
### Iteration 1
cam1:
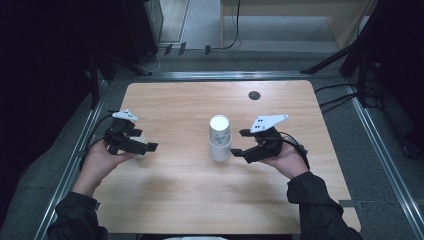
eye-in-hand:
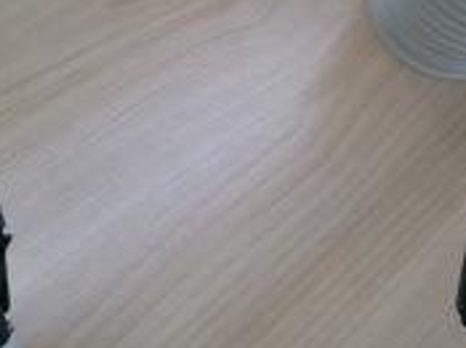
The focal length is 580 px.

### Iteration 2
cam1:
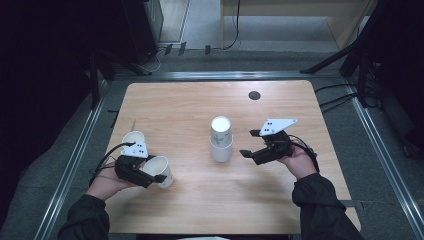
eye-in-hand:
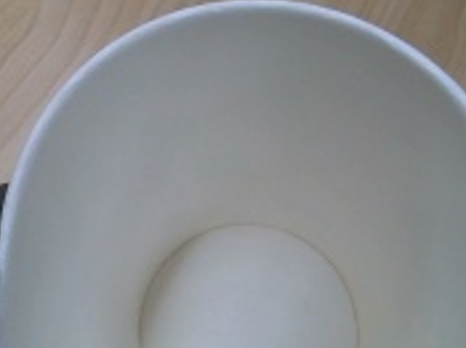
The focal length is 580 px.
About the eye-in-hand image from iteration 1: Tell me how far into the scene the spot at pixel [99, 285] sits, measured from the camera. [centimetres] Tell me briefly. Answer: Estimated at 21.7 cm.
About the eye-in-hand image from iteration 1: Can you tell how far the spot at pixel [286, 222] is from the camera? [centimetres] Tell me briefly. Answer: Looks like 24.4 cm.

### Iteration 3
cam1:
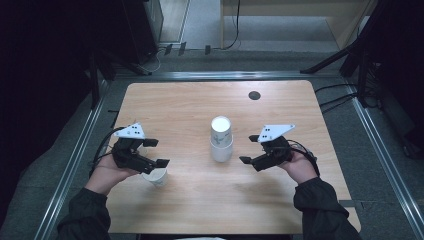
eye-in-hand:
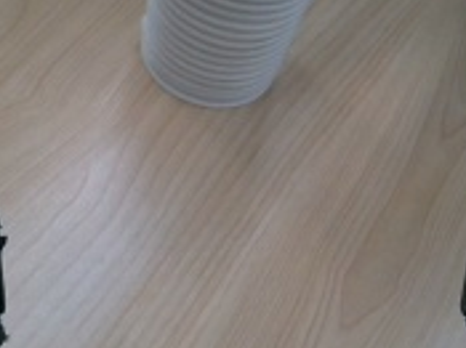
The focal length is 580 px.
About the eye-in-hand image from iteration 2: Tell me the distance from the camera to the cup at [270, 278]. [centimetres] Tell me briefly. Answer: The camera is 12.7 cm from the cup at [270, 278].
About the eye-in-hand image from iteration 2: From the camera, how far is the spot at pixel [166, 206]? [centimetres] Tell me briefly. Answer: The spot at pixel [166, 206] sits about 10.7 cm away.
